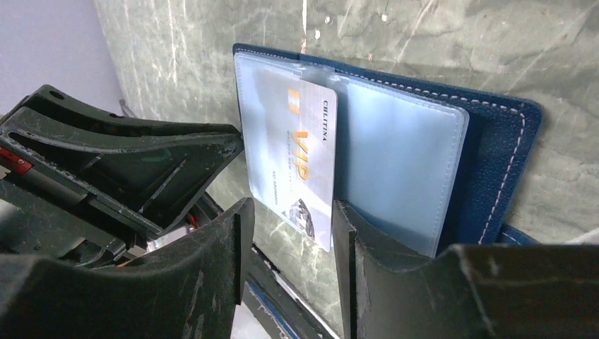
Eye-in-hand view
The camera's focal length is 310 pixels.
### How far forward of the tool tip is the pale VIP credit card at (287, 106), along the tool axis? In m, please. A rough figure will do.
0.04 meters more.

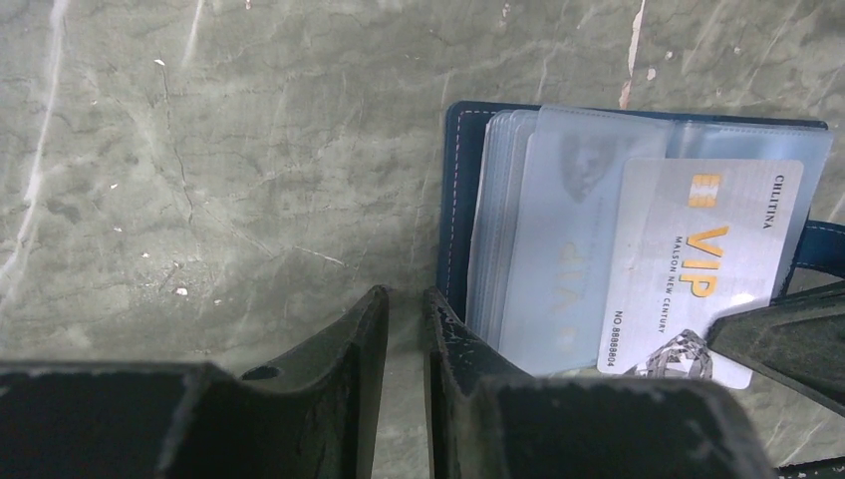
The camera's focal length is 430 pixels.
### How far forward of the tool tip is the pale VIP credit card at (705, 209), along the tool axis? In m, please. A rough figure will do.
0.02 meters more.

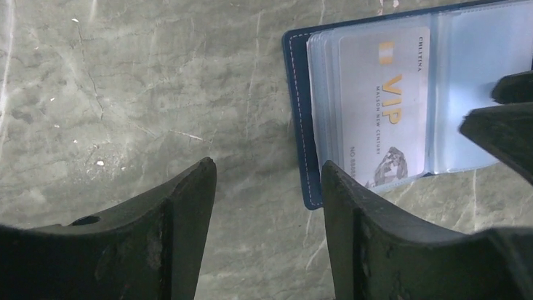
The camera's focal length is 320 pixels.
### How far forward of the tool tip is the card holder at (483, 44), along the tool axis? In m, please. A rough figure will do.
0.06 meters more.

